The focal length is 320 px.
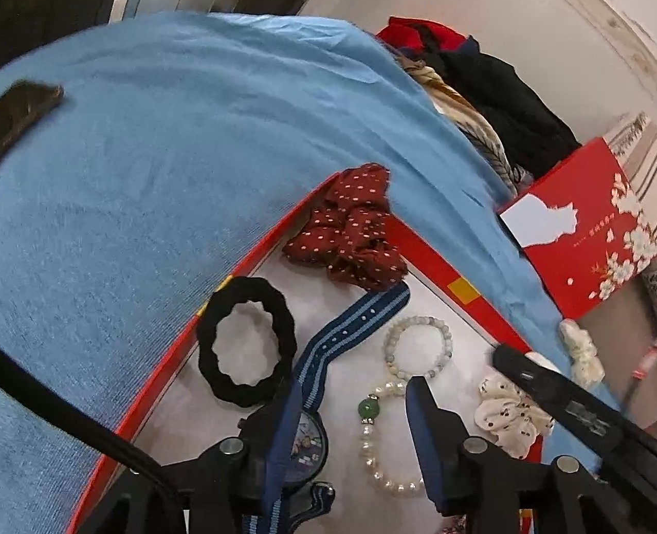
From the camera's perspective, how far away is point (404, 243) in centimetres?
23.2

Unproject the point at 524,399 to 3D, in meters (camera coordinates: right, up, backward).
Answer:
(0.151, -0.099, -0.194)

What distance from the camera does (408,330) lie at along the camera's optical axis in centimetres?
20.8

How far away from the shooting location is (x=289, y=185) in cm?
22.4

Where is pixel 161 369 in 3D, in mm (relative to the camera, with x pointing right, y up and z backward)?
(-63, -36, -101)

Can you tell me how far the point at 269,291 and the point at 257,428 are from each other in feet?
0.228

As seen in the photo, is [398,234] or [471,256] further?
[471,256]

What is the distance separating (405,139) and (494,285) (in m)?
0.214

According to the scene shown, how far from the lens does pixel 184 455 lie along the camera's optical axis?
0.348ft

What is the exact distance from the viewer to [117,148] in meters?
0.165

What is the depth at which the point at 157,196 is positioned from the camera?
0.166 metres

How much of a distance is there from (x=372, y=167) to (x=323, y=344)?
0.111m

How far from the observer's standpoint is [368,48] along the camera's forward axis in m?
0.425

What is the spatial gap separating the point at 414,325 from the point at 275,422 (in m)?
0.146

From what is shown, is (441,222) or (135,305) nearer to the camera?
(135,305)

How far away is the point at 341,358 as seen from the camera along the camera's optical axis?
0.557 feet

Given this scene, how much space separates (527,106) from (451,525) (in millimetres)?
722

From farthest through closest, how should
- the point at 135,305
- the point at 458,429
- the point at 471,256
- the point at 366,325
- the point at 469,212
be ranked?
1. the point at 469,212
2. the point at 471,256
3. the point at 366,325
4. the point at 135,305
5. the point at 458,429

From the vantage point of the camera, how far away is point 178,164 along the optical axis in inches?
7.23

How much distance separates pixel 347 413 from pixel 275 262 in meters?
0.093

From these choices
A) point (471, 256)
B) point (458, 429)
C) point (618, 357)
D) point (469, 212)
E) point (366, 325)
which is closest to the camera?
point (458, 429)

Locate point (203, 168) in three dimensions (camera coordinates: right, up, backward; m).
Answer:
(-0.083, 0.067, -0.193)

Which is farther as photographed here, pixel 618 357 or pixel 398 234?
pixel 618 357
